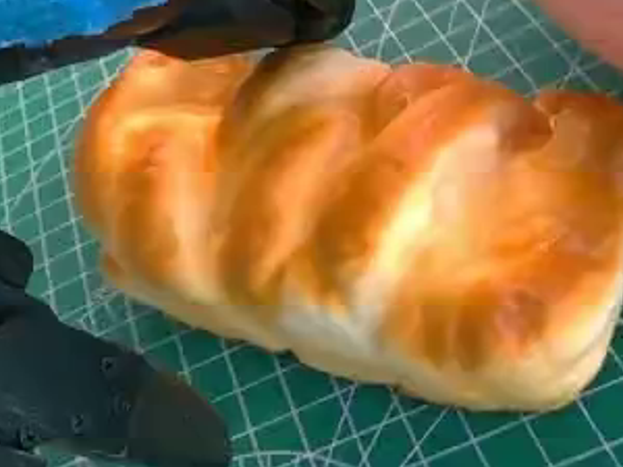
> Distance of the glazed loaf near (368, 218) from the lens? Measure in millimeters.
141 mm
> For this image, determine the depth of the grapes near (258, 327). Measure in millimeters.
no grapes in this image
